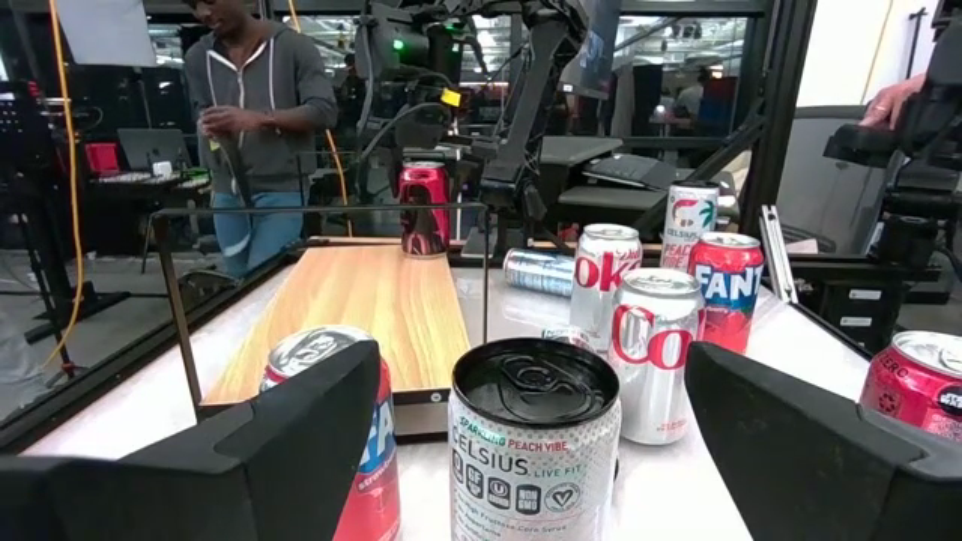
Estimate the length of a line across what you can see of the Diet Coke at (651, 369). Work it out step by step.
Actual span ~ 12.6 cm
Endpoints: (642, 442), (664, 269)
Span in the image = sqrt((664 - 642)**2 + (442 - 269)**2) = 174 px
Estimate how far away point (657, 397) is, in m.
0.34
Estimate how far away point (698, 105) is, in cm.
337.1
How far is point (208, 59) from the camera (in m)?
1.53
